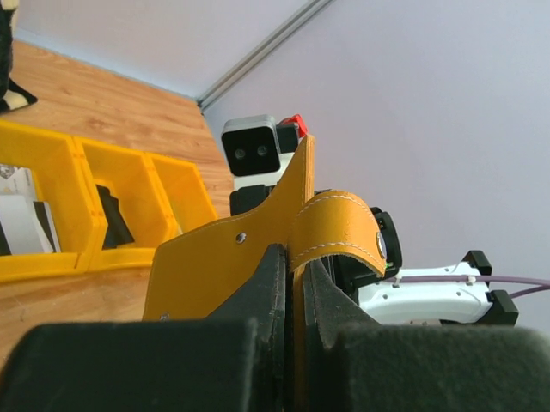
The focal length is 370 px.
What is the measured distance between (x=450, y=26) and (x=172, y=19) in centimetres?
60.5

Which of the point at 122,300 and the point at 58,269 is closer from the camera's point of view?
the point at 58,269

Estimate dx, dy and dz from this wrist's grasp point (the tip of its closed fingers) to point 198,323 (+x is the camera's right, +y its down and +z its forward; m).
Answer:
(-0.017, -0.009, -0.114)

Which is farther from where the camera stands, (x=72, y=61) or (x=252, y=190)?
(x=72, y=61)

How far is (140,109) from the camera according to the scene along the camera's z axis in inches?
31.99

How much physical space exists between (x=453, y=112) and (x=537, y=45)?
20.2 cm

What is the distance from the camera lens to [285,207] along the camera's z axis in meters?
0.150

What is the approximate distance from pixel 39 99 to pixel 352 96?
2.125 feet

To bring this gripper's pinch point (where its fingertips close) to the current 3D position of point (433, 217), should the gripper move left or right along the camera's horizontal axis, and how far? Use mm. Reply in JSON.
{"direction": "right", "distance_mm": 357}

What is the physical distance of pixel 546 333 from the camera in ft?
2.412

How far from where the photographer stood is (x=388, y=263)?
1.082ft

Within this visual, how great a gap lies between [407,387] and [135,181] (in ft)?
2.046

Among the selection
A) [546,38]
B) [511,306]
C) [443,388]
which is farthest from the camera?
[546,38]

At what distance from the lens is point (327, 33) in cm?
93.2

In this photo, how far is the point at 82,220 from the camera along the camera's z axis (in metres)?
0.474

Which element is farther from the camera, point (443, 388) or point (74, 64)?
point (74, 64)

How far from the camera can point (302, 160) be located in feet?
0.505

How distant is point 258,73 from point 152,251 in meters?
0.652

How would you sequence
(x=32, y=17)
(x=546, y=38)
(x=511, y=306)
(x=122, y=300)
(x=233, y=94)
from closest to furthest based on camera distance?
(x=511, y=306)
(x=122, y=300)
(x=32, y=17)
(x=546, y=38)
(x=233, y=94)

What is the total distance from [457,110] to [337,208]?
0.812 metres

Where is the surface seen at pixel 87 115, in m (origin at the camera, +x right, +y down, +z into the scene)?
(-0.329, -0.159, 0.673)

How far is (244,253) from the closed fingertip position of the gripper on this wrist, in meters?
0.024

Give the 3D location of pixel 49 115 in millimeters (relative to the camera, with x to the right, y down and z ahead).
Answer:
(-354, -143, 605)

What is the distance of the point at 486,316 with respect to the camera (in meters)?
0.422

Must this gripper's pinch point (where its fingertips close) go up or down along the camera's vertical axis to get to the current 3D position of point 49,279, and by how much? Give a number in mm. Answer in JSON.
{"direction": "down", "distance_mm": 70}

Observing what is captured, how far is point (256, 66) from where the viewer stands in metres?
1.027

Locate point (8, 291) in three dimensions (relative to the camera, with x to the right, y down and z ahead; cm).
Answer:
(-29.5, 9.5, 42.6)
